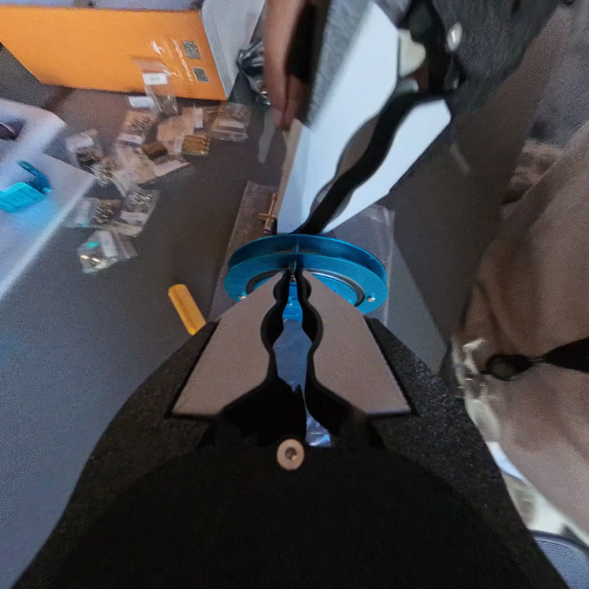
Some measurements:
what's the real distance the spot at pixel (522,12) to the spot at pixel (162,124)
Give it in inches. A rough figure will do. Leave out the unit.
14
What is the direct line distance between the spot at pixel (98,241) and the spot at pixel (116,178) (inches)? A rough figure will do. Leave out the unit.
3
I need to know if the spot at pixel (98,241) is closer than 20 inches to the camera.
Yes.
